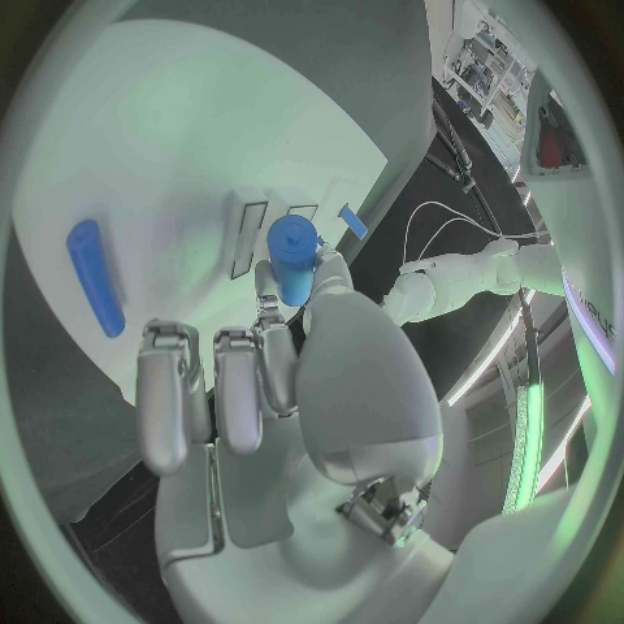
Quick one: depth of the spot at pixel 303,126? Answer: about 91 mm
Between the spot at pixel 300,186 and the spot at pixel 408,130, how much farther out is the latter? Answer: about 81 mm
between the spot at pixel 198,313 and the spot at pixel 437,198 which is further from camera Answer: the spot at pixel 437,198
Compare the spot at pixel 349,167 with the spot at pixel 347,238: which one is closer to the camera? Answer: the spot at pixel 349,167
